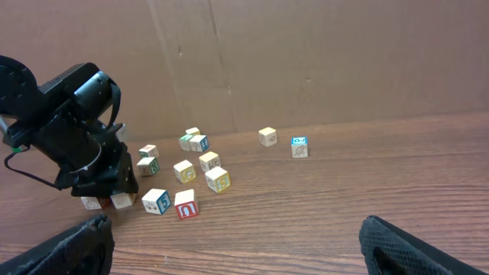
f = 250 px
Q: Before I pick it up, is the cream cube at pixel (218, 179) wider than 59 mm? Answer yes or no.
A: No
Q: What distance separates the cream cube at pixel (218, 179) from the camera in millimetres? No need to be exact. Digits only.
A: 423
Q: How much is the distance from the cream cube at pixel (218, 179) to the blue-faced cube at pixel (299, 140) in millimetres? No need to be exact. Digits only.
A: 176
